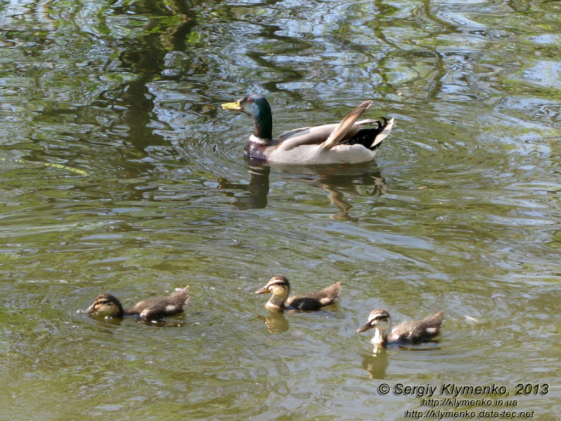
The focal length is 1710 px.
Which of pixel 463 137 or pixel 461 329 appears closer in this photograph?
pixel 461 329

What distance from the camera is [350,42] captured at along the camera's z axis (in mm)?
29000

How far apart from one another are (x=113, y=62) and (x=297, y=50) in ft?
11.1

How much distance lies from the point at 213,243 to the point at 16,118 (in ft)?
23.9

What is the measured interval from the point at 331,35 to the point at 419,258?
1513 cm

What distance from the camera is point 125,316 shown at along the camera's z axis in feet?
42.8

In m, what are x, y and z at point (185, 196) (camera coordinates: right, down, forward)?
(-1.00, -0.15, 18.02)

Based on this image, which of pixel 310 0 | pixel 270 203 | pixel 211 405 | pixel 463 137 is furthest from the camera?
pixel 310 0

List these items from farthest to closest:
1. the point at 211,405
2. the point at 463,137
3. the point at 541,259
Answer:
the point at 463,137 → the point at 541,259 → the point at 211,405

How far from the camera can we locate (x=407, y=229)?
645 inches

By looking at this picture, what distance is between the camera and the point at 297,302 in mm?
13398

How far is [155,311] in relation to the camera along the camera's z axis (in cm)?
1283

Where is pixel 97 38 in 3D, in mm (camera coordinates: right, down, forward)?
(-3069, -2894, 28656)

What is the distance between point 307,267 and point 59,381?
3810 millimetres

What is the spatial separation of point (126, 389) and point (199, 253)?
3883mm

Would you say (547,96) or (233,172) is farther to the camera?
(547,96)

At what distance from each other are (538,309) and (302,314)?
6.06ft

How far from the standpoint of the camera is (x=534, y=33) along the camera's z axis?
3006 centimetres

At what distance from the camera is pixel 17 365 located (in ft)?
38.2

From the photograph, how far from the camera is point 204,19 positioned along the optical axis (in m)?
30.9

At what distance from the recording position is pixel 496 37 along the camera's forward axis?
29.7 meters

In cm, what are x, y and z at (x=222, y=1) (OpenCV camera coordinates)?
(-113, -408, 3328)

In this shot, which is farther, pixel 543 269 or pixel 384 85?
pixel 384 85
